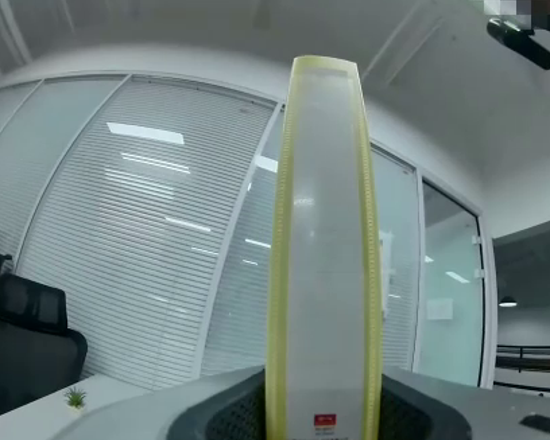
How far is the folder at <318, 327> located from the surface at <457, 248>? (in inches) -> 75.6 in.
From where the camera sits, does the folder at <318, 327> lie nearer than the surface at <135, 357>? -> Yep.
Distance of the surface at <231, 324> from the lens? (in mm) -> 750 mm.
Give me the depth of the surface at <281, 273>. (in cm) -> 6.8 cm.
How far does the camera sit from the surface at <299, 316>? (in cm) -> 6.1 cm.
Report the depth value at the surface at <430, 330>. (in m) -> 0.933 m.
